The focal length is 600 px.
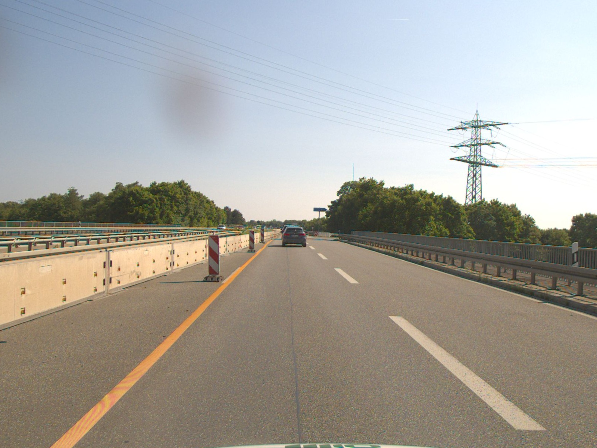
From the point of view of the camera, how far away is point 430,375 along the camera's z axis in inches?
249

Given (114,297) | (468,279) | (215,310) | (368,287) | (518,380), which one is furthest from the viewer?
(468,279)

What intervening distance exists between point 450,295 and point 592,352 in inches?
249

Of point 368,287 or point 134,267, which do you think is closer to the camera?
point 134,267

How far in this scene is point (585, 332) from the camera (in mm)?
9207

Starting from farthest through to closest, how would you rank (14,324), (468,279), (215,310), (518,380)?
(468,279) > (215,310) > (14,324) > (518,380)

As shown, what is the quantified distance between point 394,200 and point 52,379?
2262 inches

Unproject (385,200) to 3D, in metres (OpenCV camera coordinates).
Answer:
(8.98, -2.30, 62.19)

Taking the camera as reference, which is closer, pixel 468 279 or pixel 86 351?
pixel 86 351

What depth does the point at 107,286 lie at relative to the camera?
12534 mm

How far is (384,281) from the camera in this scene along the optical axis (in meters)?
17.3

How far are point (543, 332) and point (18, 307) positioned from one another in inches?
304

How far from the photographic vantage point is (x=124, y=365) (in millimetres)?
6408

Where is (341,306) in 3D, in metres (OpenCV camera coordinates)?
(0.82, 1.49, 11.35)

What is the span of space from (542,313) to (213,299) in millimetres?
6330

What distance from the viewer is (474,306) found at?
11969 mm

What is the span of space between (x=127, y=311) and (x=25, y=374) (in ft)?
14.3

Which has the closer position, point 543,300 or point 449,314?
point 449,314

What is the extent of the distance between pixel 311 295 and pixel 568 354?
6385 mm

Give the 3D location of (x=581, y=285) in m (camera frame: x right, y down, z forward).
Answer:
(7.58, 1.57, 16.09)

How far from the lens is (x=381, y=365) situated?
6693 millimetres

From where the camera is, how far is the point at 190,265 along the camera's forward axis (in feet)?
69.3

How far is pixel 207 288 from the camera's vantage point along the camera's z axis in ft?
47.2
